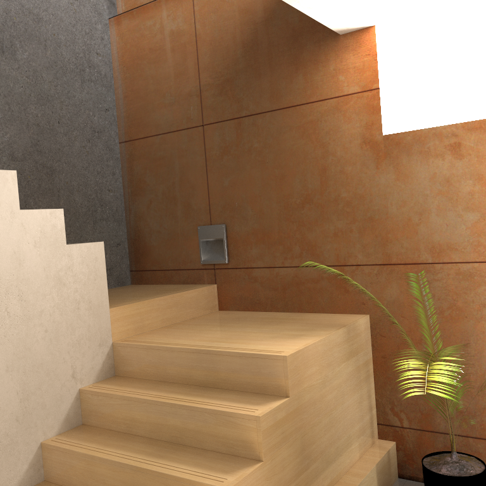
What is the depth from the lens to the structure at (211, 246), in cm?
382.3
